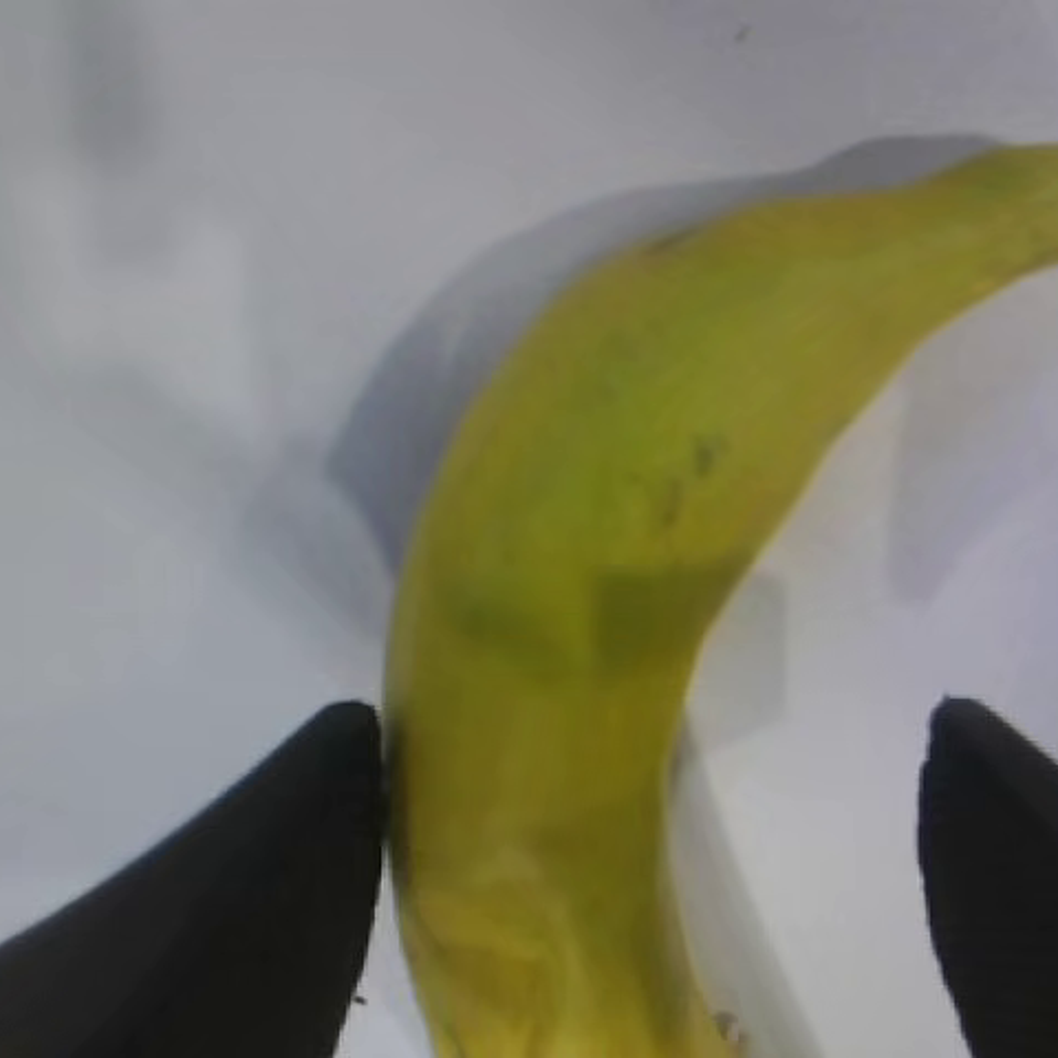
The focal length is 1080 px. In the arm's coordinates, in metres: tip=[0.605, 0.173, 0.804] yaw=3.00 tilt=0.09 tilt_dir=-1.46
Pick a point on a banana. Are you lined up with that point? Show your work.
Banana: pixel (633, 574)
Spot straight below the gripper: (653, 778)
Error right in the picture ≈ -0.003 m
Error up in the picture ≈ 0.026 m
Picture right, in the arm's axes = (cos(yaw), sin(yaw)) = (cos(3.00), sin(3.00)) = (-0.990, 0.141)
Picture up, in the arm's axes = (-sin(yaw), cos(yaw)) = (-0.141, -0.990)
Move = error right × picture right + error up × picture up = -0.003 × (-0.990, 0.141) + 0.026 × (-0.141, -0.990) = (-0.001, -0.026) m
Target = tip + move = (0.605, 0.173) + (-0.001, -0.026) = (0.604, 0.147) m
Length of the move = √((-0.001)² + (-0.026)²) = 0.026 m
Lined up (within 0.02 m)? 0.026 ≥ 0.02, so no
